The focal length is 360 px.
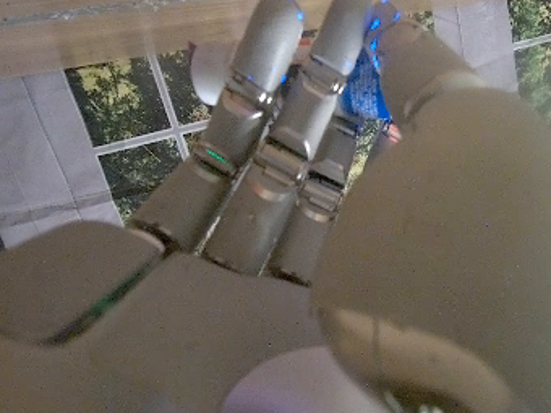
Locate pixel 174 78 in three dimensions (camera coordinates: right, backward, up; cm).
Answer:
(-14.0, -57.1, 17.5)

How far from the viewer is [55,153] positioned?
1.951 feet

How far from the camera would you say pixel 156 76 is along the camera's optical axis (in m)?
0.57

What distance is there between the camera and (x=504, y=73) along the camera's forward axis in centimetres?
57.7

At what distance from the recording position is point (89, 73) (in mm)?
568

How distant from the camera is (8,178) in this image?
0.60 m

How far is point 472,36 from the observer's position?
56.4 centimetres

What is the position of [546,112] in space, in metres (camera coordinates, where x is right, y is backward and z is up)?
(0.516, -0.593, 0.166)

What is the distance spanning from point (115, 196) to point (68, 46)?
9.28 inches

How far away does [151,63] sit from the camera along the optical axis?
0.56 m

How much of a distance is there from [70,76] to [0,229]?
0.742 ft

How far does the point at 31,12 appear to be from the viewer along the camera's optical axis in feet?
0.96

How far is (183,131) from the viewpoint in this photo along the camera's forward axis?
1.937 feet

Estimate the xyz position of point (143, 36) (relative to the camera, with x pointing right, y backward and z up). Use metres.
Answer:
(-0.136, -0.426, 0.171)
